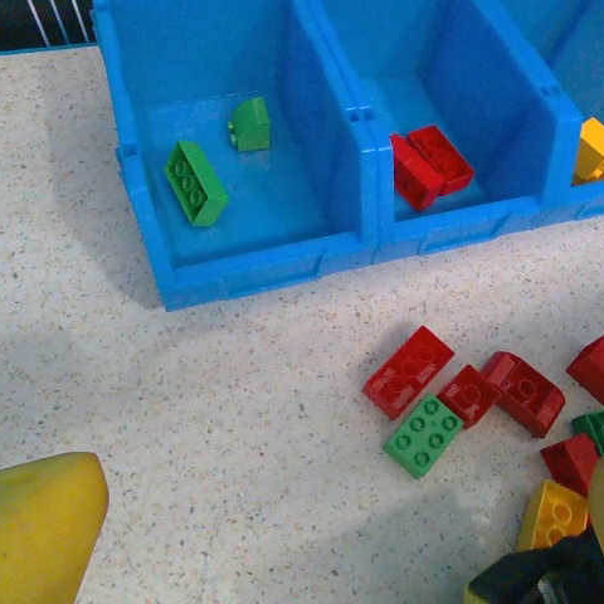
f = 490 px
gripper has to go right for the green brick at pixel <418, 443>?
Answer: Yes
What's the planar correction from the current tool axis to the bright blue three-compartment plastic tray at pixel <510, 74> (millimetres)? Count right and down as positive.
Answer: +128, -58
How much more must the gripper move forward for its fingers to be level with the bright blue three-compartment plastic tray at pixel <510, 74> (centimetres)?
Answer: 35.8
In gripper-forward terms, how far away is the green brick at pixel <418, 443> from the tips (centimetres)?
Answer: 17.9
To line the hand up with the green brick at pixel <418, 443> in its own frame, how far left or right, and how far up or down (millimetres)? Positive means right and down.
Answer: +48, +158
